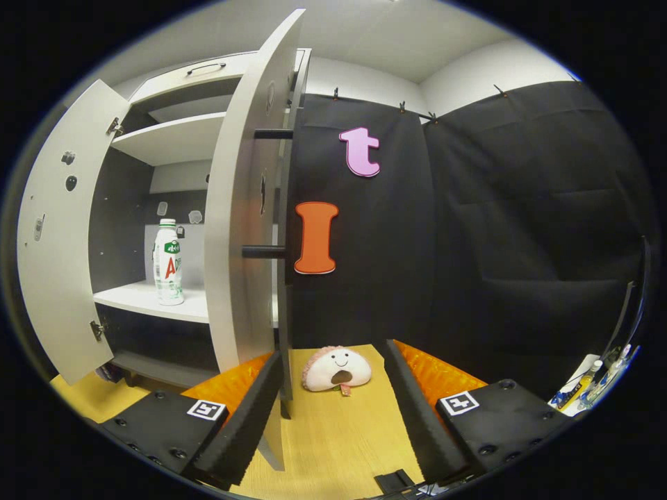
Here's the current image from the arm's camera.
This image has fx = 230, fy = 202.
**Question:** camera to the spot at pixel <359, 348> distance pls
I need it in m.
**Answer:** 0.906 m.

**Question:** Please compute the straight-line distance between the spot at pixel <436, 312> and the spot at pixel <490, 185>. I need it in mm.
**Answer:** 736 mm.

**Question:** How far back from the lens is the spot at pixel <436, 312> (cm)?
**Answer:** 98.2 cm.

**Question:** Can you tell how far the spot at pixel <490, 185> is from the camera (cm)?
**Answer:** 74.5 cm.

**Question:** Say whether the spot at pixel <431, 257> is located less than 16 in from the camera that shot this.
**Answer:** Nope.

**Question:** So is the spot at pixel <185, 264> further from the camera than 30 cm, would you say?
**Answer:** Yep.

